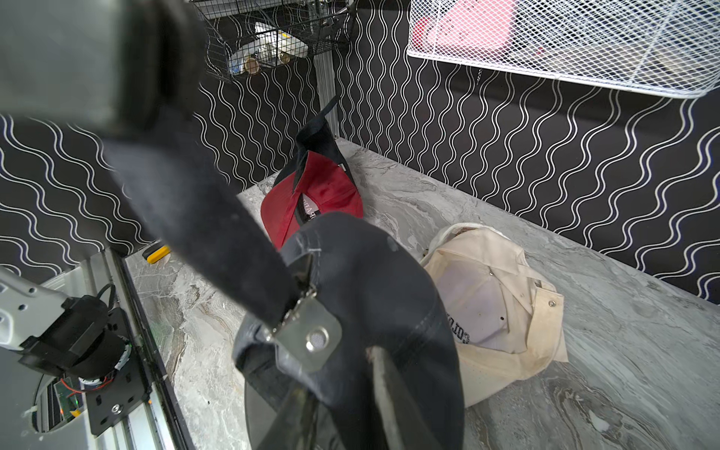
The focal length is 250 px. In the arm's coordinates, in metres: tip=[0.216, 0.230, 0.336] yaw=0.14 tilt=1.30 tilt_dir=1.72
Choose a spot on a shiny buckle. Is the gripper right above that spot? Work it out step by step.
Shiny buckle: at (312, 343)
Spot straight below the gripper: below the image
Offset right in the image ≈ -0.011 m
Offset up in the image ≈ -0.006 m, ignoring height (the point only appears above the landing spot because of the viewpoint)
Image right, in the arm's axes = (cos(yaw), sin(yaw)) = (cos(0.14), sin(0.14)) = (0.990, 0.140)
Image up, in the arm's axes = (-sin(yaw), cos(yaw)) = (-0.140, 0.990)
Move = offset right × image right + offset up × image up = -0.011 × (0.990, 0.140) + (-0.006) × (-0.140, 0.990) = (-0.010, -0.007) m
Goal = tip + move = (0.216, 0.230) + (-0.010, -0.007) = (0.206, 0.223) m
Length of the move = √((-0.010)² + (-0.007)²) = 0.012 m
Lined up (within 0.02 m)? 0.012 < 0.02, so yes
